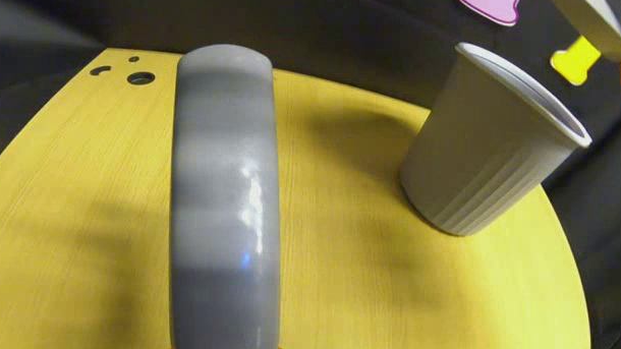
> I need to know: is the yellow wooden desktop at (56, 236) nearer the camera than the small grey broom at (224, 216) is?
no
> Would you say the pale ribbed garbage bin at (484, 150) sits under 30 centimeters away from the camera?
no
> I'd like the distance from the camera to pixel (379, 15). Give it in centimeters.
about 50.9 centimeters
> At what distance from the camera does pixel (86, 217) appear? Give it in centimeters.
about 31.3 centimeters
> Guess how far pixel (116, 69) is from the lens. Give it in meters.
about 0.547 meters
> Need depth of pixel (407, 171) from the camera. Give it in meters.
about 0.503 meters
